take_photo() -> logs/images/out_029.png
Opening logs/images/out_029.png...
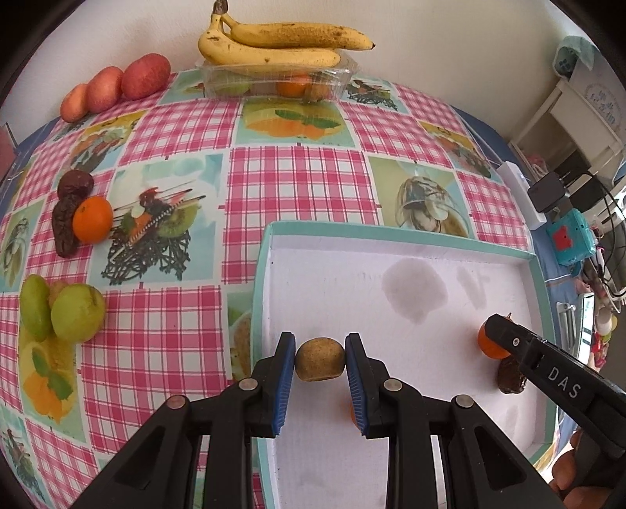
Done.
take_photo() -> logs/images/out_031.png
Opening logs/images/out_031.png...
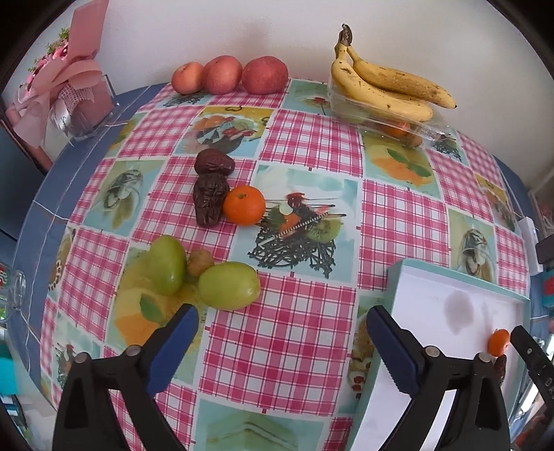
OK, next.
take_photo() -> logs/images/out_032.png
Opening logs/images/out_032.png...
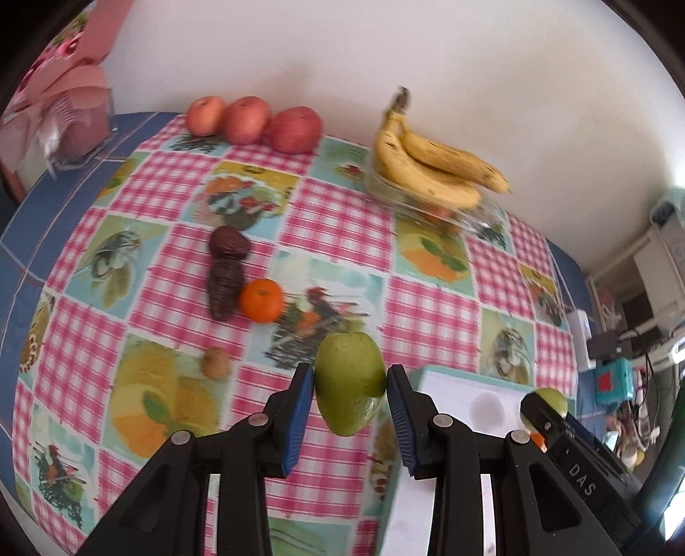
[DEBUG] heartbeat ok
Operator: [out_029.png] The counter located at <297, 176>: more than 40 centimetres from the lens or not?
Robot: Nope
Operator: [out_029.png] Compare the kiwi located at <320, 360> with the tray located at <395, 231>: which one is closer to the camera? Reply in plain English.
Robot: The kiwi is closer to the camera.
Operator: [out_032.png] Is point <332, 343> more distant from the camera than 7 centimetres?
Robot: Yep
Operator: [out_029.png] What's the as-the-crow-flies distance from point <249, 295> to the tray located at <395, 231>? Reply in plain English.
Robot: Close to 10.6 centimetres.
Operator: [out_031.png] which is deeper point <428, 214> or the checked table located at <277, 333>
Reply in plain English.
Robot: Point <428, 214> is the more distant one.
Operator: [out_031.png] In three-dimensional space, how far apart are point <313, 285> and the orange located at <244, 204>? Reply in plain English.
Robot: It's about 9.4 centimetres.
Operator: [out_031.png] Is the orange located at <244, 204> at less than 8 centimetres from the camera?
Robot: Nope
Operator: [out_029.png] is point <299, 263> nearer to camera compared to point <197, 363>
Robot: Nope
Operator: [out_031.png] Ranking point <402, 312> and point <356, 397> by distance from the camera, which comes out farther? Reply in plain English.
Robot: Point <402, 312>, by depth.
